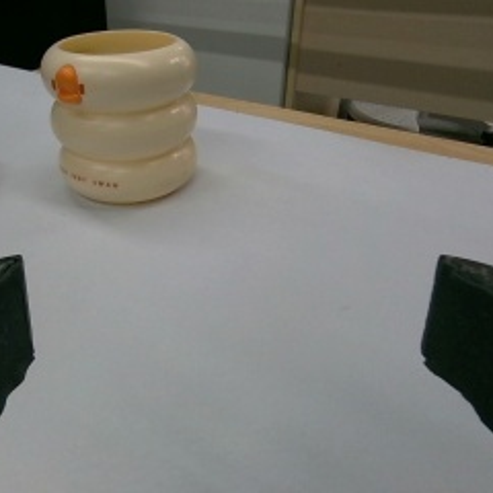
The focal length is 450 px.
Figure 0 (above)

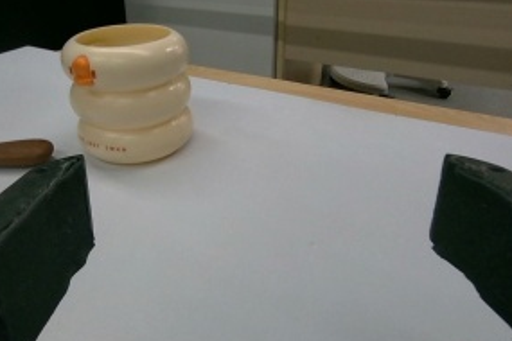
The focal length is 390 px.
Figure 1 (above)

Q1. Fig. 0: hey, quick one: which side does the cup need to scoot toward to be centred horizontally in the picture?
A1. Right

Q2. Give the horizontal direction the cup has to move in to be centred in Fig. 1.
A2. Right

